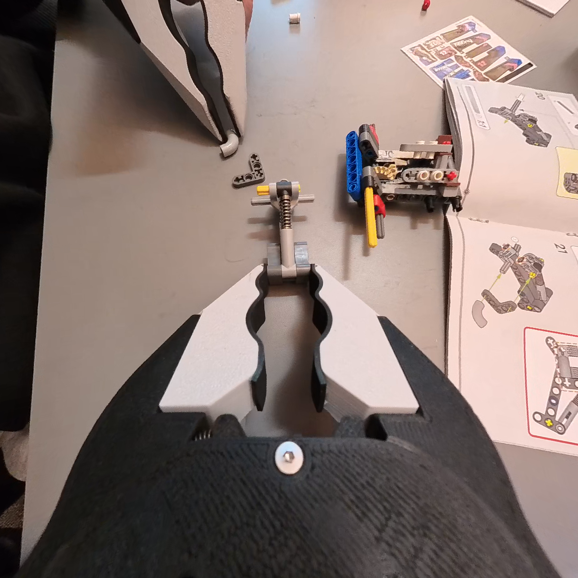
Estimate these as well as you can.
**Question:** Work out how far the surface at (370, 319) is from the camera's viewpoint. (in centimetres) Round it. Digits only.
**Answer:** 9

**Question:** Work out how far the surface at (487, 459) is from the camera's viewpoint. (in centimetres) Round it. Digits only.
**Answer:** 5

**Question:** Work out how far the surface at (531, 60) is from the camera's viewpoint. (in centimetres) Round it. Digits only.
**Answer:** 21

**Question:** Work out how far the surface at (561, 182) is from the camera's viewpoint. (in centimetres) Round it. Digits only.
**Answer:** 16

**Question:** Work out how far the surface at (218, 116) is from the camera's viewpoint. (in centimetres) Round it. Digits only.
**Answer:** 17

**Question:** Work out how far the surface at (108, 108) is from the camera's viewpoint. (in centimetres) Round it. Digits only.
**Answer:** 19

